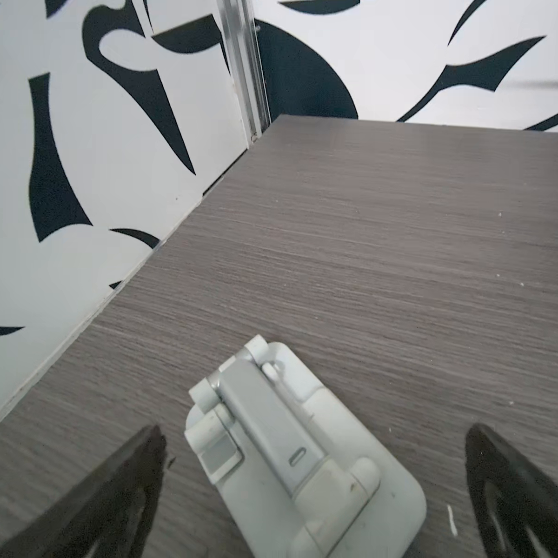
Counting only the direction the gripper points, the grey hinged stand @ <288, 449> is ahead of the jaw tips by 0.027 m.
